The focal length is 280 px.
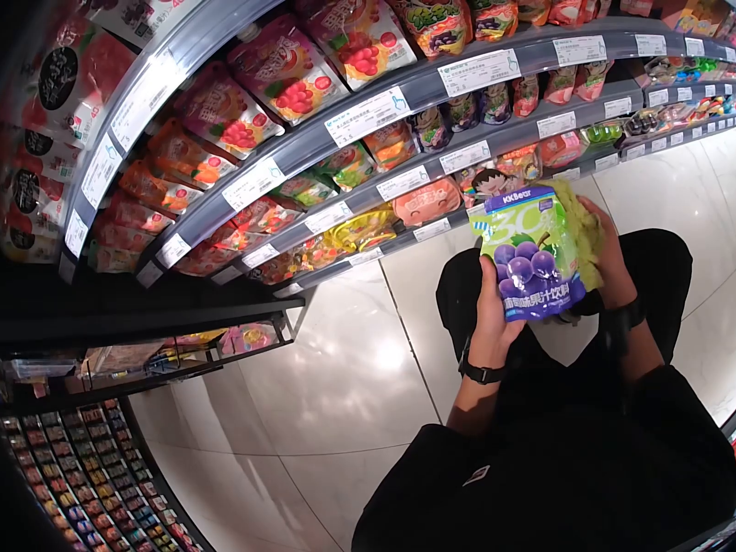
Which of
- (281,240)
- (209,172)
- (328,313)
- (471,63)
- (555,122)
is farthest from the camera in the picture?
(328,313)

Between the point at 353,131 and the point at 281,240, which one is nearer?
the point at 353,131

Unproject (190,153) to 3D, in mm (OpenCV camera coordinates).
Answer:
(-233, -150, 285)

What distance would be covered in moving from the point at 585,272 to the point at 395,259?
0.681 meters

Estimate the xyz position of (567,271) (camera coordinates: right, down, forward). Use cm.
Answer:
(25.1, -0.3, 29.5)

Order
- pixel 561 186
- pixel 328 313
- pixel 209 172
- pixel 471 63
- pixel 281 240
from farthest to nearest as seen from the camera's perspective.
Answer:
pixel 328 313
pixel 281 240
pixel 209 172
pixel 561 186
pixel 471 63

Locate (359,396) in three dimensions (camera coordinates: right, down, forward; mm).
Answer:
(-40, 438, 967)

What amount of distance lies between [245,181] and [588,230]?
18.12 inches

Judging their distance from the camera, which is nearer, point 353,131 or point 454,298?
point 353,131

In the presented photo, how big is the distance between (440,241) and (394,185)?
0.408 meters

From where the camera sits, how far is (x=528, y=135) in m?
0.432

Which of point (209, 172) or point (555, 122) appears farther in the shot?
point (555, 122)

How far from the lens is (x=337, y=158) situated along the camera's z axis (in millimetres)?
433

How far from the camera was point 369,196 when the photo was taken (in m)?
0.530

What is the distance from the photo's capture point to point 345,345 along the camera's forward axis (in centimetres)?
99.0

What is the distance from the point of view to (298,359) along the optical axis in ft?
3.465

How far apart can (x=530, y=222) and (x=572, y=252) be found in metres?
0.075

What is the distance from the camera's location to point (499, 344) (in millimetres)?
358

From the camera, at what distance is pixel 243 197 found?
35.9 centimetres

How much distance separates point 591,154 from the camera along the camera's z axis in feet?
1.830

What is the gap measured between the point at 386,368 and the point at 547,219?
2.535 feet

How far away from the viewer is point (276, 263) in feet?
2.558

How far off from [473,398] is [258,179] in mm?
443
